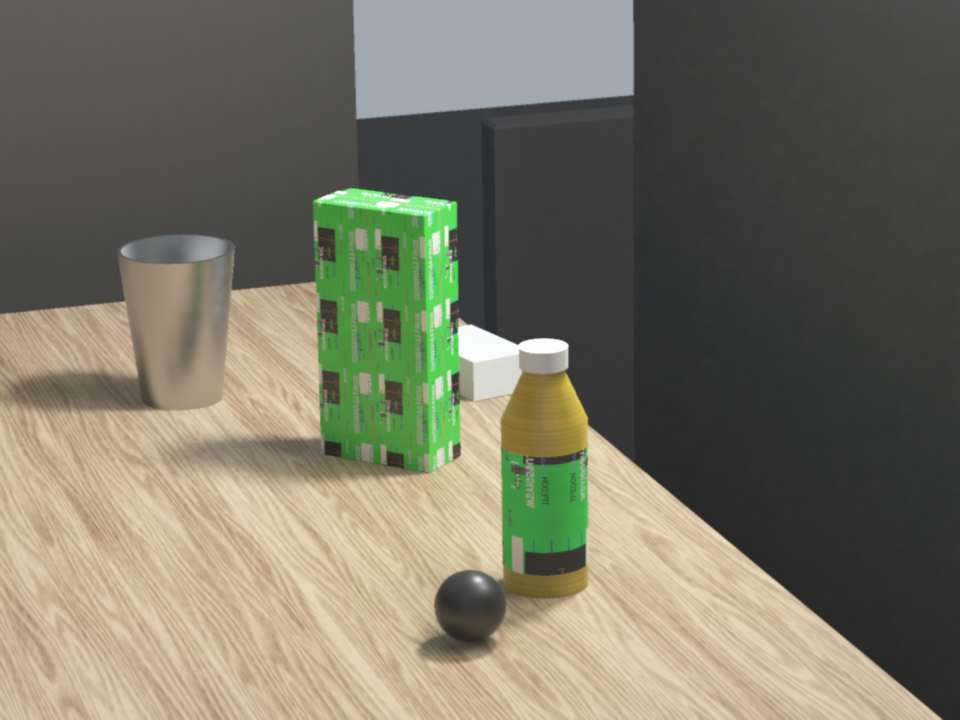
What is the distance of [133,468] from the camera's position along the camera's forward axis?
224.1 centimetres

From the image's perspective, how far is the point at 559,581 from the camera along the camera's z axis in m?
1.987

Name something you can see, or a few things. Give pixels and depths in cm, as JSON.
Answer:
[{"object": "cup", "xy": [178, 316], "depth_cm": 233.8}, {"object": "box", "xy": [388, 328], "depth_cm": 220.7}]

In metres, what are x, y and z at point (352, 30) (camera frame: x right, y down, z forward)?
(-0.111, -0.288, 2.836)

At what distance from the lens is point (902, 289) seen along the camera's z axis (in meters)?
2.286

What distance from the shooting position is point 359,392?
2233 millimetres

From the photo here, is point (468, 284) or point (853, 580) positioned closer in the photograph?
point (853, 580)

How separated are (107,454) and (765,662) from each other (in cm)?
58.7

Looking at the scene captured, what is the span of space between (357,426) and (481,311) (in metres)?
3.371

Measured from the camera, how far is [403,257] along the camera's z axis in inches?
86.03

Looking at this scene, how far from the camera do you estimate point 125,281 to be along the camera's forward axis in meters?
2.349

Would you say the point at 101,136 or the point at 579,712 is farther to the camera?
the point at 101,136

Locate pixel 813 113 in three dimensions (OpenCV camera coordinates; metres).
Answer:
(0.247, -0.182, 2.401)

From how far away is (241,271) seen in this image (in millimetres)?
2864

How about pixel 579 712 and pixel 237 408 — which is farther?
pixel 237 408

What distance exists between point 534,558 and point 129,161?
0.935 metres

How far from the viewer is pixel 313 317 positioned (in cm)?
259.7

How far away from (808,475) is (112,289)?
2.251 feet
